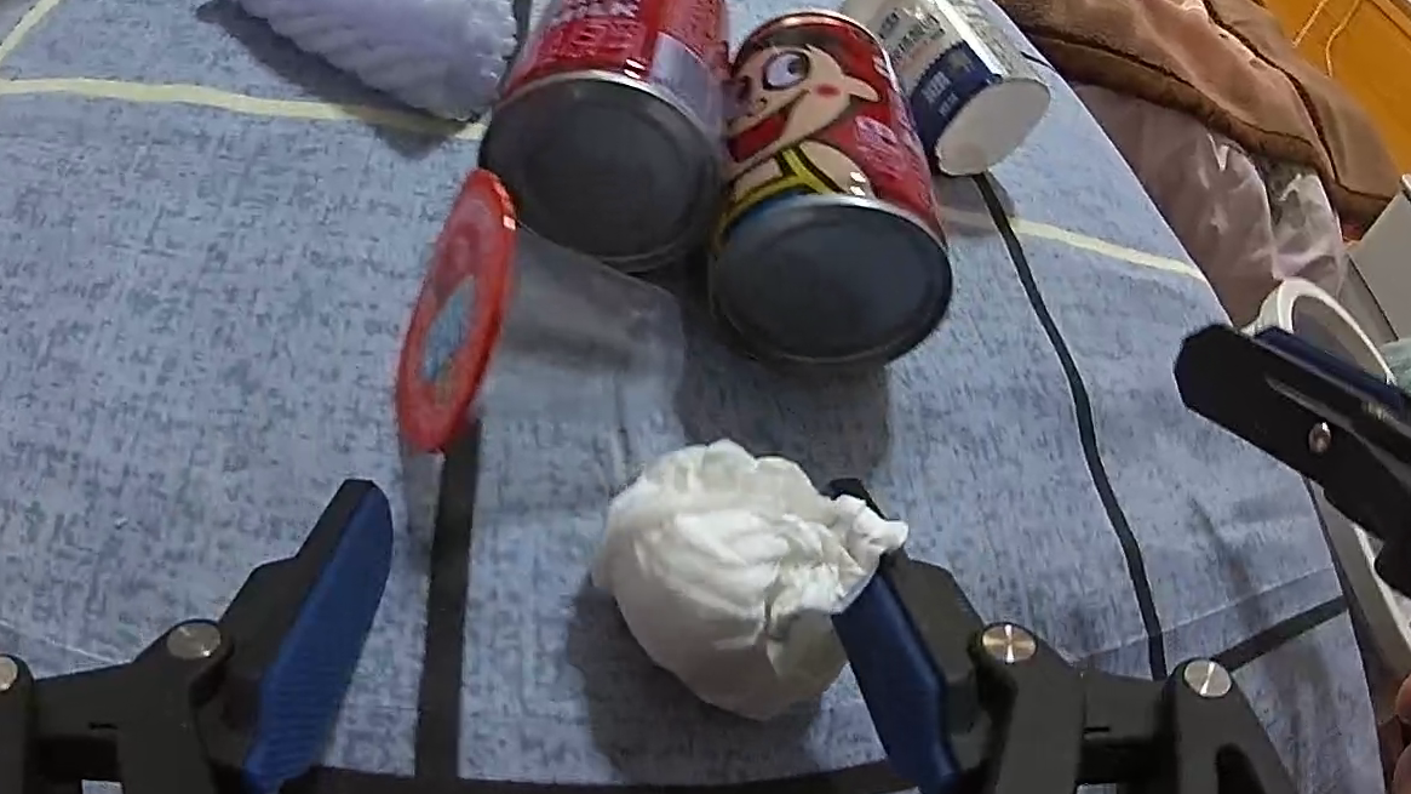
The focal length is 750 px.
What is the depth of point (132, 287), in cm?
13.6
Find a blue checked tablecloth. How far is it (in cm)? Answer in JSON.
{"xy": [40, 287], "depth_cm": 12.8}
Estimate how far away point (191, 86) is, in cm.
18.0
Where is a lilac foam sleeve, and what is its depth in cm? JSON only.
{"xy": [367, 21], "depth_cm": 18.2}
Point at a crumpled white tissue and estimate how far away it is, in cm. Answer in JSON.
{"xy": [749, 597], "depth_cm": 9.0}
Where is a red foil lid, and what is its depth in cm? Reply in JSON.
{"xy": [458, 318], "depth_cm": 11.6}
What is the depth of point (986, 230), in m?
0.215
